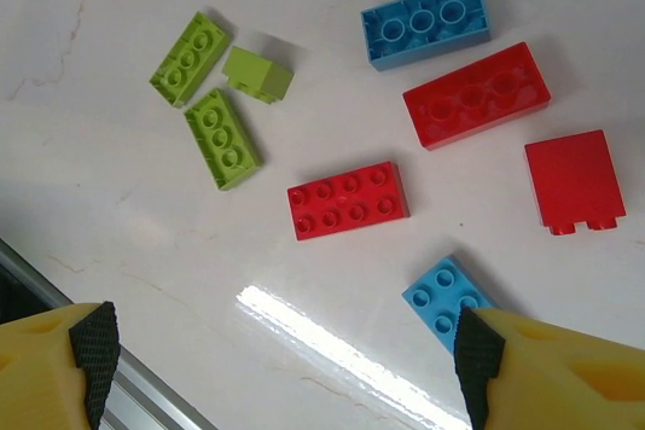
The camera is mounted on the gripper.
If the camera had to face the green brick at (225, 143) squarely, which way would it rotate, left or right?
=> Left.
If the blue lego at (442, 19) and the green brick at (225, 143) exchange spots in this image, where does the blue lego at (442, 19) sit relative to the green brick at (225, 143), left or right?
=> Left.
Would moving the gripper right in the camera's view bring it closer to the red lego at (501, 86)?
=> Yes.
Sweeping your gaze down the frame from its upper edge, which would you notice first, the green brick at (225, 143) or the blue lego at (442, 19)?
=> The blue lego.
